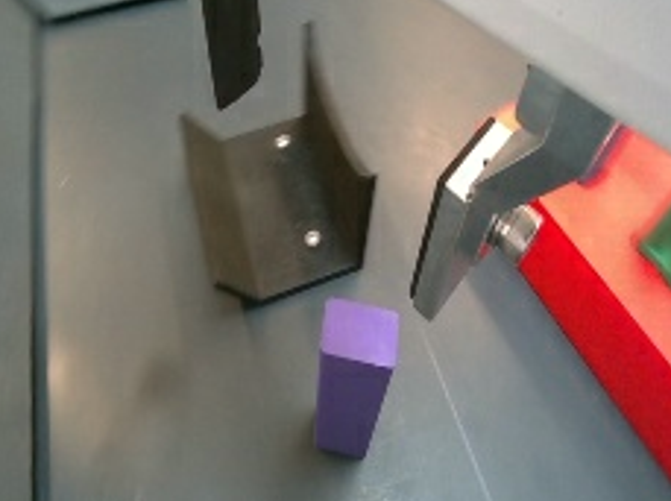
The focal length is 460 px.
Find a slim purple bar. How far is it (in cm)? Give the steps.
Pixel: (358, 344)
Endpoints: (319, 375), (386, 383)
Span in the image = √((386 − 319)² + (383 − 375)²) = 67 px
True span ≈ 3.0 cm
Depth = focal length × true span / span in the image = 460 × 3.0 / 67 = 20.6 cm
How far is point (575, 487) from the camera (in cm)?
26.7
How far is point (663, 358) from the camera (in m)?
0.251
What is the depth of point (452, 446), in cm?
27.8
